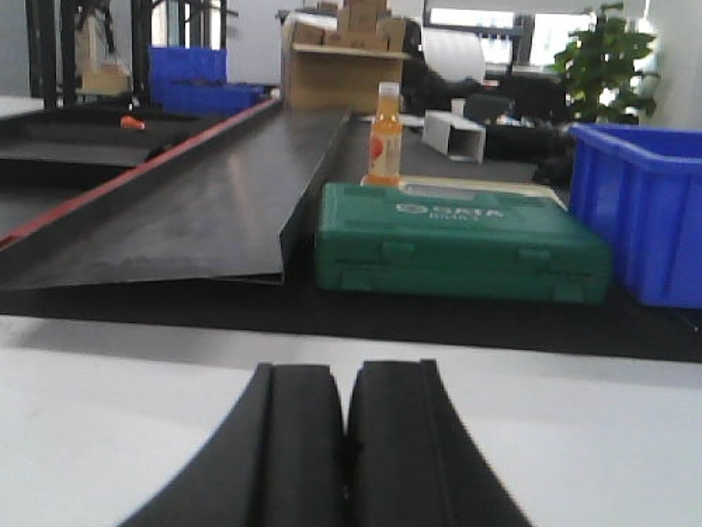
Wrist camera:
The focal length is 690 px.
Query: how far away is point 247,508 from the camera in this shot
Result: Approximately 3.2 in
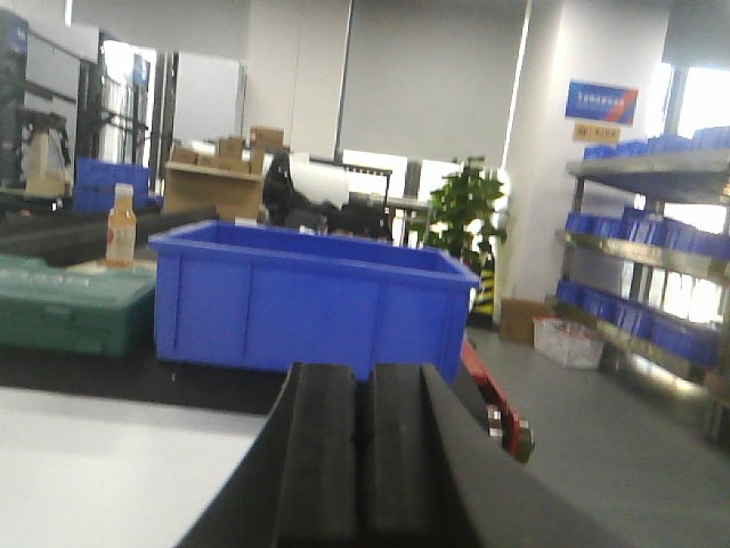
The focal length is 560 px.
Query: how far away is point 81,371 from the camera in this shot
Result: Approximately 31.0 in
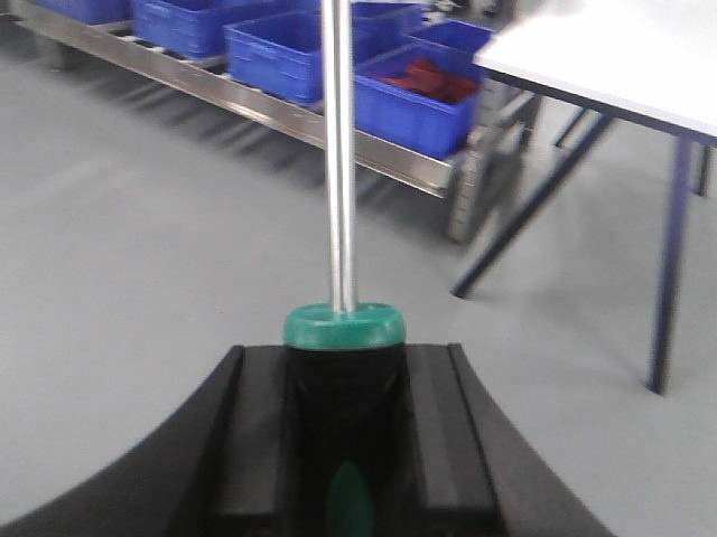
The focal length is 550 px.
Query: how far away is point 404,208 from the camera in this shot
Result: Approximately 75.8 in
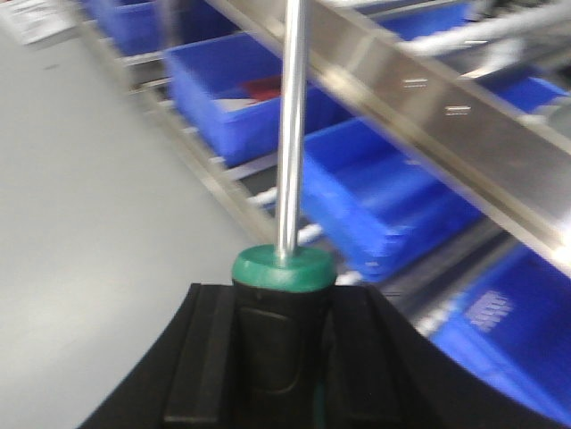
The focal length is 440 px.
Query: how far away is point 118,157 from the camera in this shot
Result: Approximately 65.3 in
